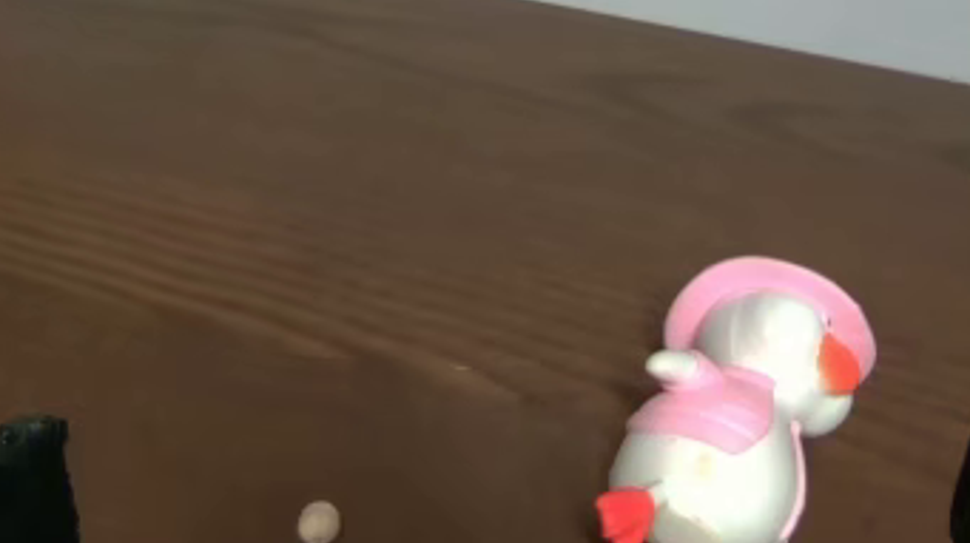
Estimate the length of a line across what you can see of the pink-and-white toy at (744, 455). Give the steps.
Physical span ≈ 5.0 cm
Edge pixels: (642, 406), (804, 484)
Span in the image = √((804 - 642)² + (484 - 406)²) = 180 px
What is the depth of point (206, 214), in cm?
38.9
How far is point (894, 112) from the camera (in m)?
0.55
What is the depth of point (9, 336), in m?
0.32
